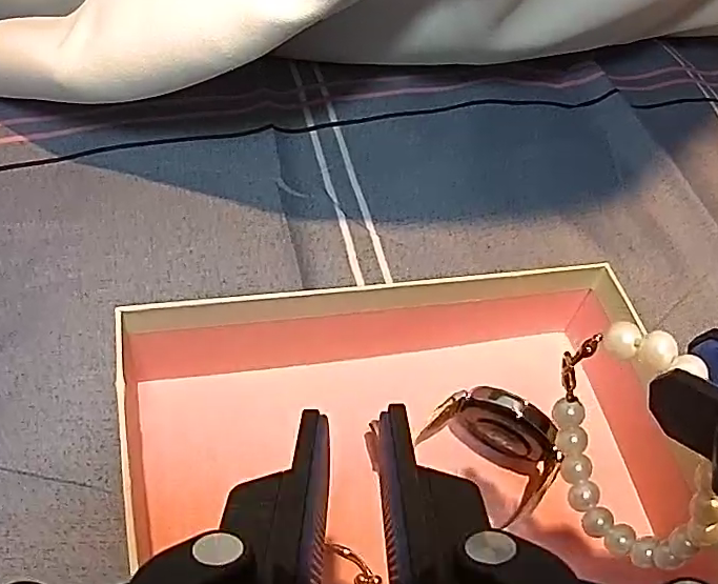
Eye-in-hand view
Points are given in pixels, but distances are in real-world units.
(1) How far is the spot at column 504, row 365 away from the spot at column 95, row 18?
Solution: Approx. 24.6 centimeters
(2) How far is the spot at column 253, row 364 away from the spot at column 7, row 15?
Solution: Approx. 26.6 centimeters
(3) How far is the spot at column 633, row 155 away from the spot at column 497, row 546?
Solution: Approx. 34.3 centimeters
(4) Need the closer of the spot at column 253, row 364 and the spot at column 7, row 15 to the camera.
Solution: The spot at column 253, row 364
